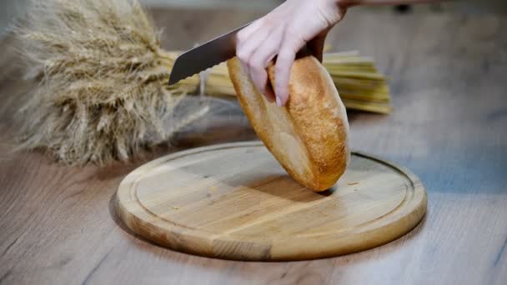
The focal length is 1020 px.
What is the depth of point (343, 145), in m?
1.123
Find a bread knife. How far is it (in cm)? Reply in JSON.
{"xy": [204, 56], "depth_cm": 117.7}
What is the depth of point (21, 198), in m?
1.211
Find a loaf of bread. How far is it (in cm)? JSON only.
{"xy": [300, 122], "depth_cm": 110.7}
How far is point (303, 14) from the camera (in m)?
1.118
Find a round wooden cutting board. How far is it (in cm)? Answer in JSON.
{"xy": [267, 204], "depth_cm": 113.8}
